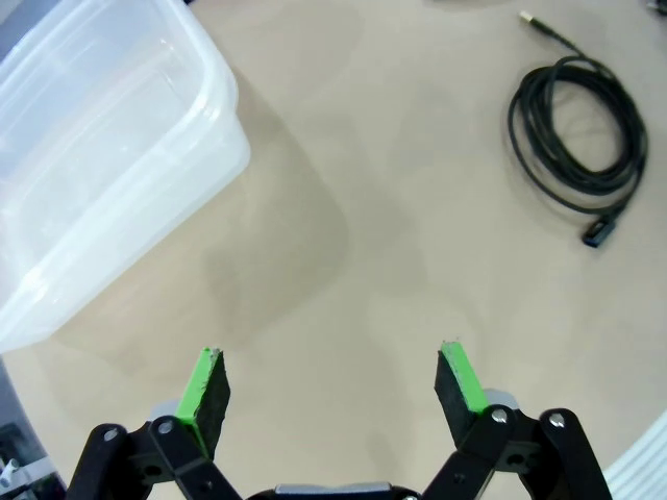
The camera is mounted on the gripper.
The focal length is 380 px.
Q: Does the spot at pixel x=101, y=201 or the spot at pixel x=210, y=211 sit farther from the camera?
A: I think the spot at pixel x=210, y=211.
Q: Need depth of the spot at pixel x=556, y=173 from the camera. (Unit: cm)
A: It's 25.0cm away.
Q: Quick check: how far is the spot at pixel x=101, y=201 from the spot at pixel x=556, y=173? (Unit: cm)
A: 30.5cm or so.
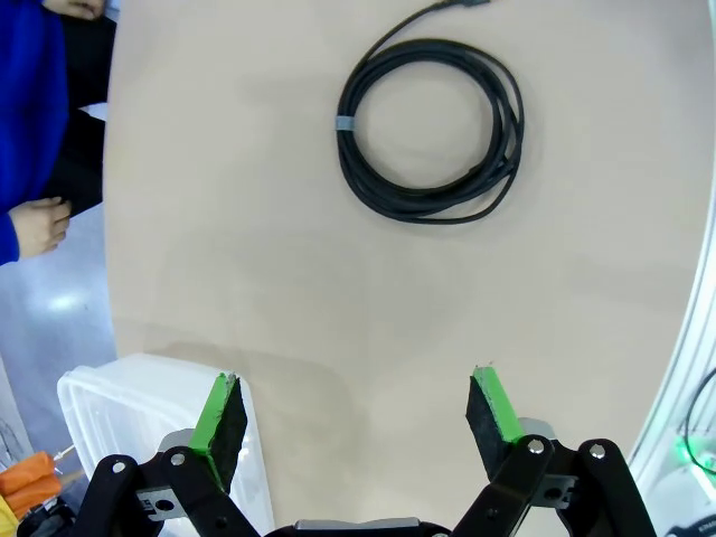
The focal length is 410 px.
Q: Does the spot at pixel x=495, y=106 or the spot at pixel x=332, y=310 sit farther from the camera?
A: I think the spot at pixel x=332, y=310.
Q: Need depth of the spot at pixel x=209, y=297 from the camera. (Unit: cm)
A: It's 38.4cm away.
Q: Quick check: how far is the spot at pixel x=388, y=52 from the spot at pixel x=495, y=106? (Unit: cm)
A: 9.0cm or so.
